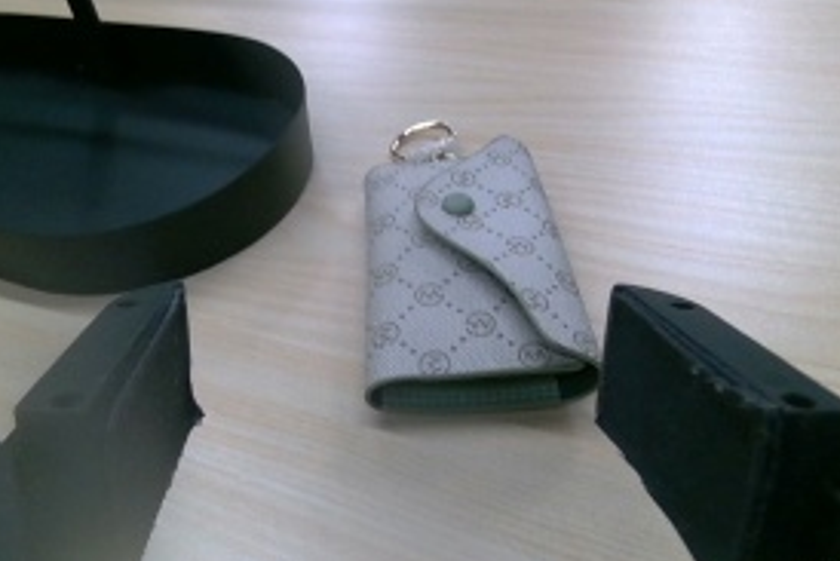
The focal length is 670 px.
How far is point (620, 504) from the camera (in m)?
0.17
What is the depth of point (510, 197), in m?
0.22
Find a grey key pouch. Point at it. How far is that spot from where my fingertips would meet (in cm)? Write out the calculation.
Where the fingertips would meet: at (388, 323), depth ≈ 11.2 cm
Grey key pouch: at (476, 277), depth ≈ 19.9 cm
Forward = object depth − fingertip depth = 19.9 − 11.2 = 8.7 cm
Right of the fingertips ≈ 3.3 cm
Down from the fingertips ≈ -0.9 cm
Total distance = √(forward² + right² + down²) = √(8.7² + 3.3² + (-0.9)²) = 9.3 cm
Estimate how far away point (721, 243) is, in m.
0.23
